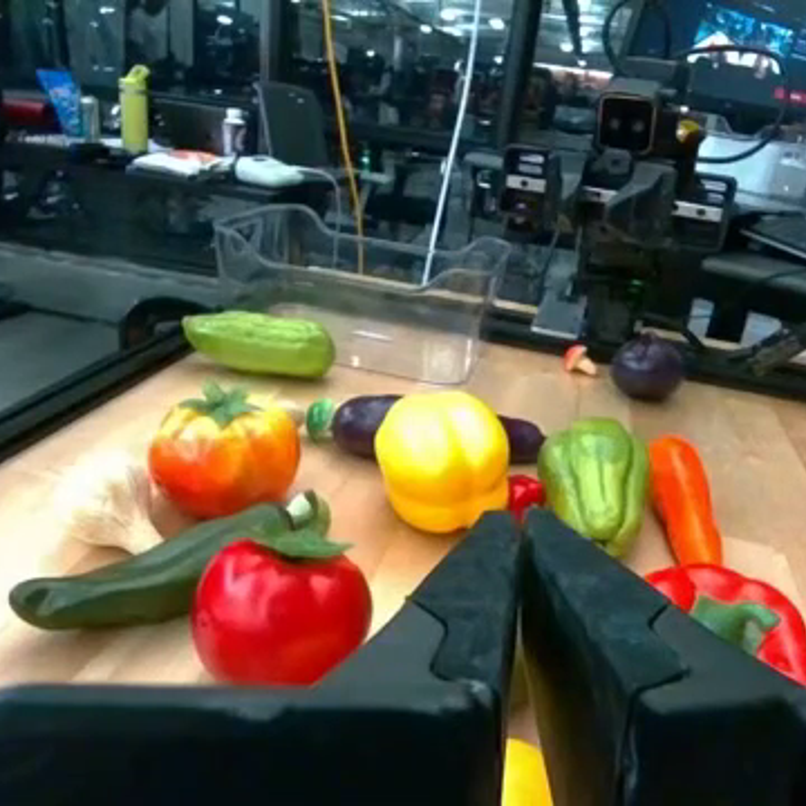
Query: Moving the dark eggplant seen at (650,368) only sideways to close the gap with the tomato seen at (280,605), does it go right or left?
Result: left
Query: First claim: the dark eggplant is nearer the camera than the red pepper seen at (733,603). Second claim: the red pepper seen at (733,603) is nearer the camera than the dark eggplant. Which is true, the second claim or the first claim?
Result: the second claim
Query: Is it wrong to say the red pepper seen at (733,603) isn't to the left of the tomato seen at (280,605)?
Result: no
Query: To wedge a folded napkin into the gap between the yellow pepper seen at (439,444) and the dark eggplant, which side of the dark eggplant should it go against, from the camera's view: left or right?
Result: left
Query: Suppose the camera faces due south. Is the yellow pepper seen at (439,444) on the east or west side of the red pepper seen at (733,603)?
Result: east
